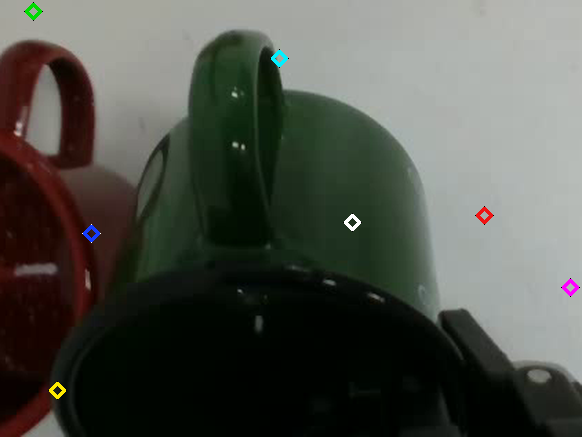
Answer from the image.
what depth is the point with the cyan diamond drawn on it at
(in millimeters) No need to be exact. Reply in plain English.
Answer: The image puts the point with the cyan diamond drawn on it at a depth of 300 millimetres.
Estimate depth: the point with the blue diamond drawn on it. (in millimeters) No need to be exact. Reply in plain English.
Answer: The scene depth at the point with the blue diamond drawn on it is 225 millimetres.
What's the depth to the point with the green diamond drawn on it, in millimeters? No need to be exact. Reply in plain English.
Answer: In camera coordinates, the point with the green diamond drawn on it has a depth of 316 millimetres.
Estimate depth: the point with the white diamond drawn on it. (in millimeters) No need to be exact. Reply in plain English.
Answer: Along the camera's viewing axis, the point with the white diamond drawn on it is 166 millimetres out.
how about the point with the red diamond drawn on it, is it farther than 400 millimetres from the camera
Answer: No.
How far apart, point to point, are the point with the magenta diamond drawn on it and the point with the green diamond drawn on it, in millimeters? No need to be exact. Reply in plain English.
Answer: The distance of the point with the magenta diamond drawn on it from the point with the green diamond drawn on it is about 218 millimetres.
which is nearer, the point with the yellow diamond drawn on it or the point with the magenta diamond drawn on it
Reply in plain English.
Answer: Looking at the point with the yellow diamond drawn on it and the point with the magenta diamond drawn on it, what sits nearer the lens is the point with the yellow diamond drawn on it.
